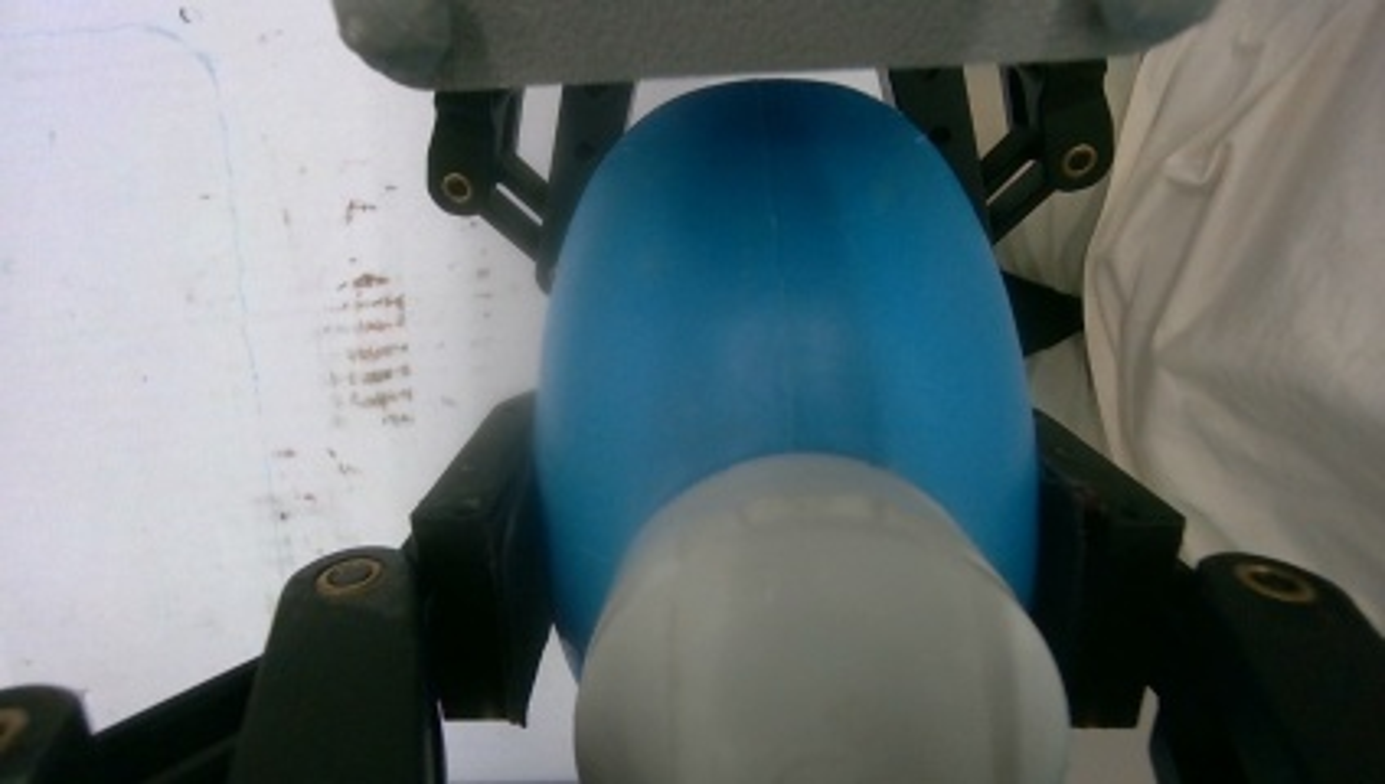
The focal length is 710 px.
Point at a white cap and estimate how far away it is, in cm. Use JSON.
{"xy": [821, 651], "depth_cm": 5.4}
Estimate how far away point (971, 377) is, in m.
0.077
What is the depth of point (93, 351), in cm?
34.3
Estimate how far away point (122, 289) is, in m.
0.338
